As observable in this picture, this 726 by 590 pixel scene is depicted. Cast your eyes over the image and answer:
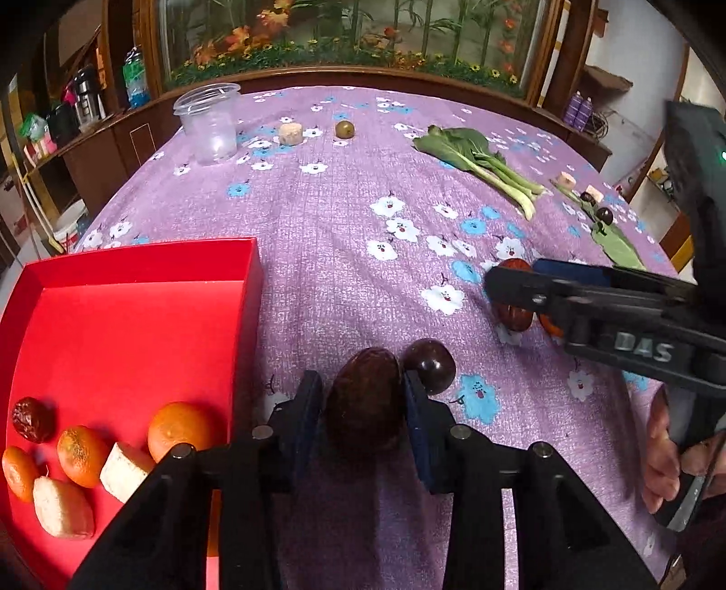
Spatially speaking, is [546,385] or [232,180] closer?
[546,385]

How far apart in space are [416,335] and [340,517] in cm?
10.2

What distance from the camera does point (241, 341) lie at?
0.111 meters

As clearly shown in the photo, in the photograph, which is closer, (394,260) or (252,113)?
(394,260)

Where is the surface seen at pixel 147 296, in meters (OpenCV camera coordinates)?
(-0.139, -0.006, 0.141)

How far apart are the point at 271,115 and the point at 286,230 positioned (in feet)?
0.976

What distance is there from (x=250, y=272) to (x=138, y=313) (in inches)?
3.45

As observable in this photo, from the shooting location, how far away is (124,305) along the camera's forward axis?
13.4cm

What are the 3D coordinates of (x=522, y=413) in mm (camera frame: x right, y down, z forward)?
(89, 59, 128)

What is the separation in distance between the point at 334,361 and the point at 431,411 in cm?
6.3

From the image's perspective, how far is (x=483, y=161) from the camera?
0.945 ft

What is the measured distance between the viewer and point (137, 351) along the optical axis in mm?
121

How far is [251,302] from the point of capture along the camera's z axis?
0.132m

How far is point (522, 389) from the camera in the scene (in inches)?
5.35

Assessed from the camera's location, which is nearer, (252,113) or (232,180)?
(232,180)

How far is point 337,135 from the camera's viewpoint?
0.296 m

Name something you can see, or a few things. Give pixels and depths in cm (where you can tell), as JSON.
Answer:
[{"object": "small greenish round fruit", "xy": [345, 130], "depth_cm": 28.8}, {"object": "clear plastic cup", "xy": [209, 123]}, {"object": "pale chunk", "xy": [291, 134], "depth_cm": 26.7}, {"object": "big dark brown jujube", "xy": [364, 404], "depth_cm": 10.3}, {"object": "wrinkled dark red date", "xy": [33, 419]}, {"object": "purple flowered tablecloth", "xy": [345, 218], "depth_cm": 20.5}]

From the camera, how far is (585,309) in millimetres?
71
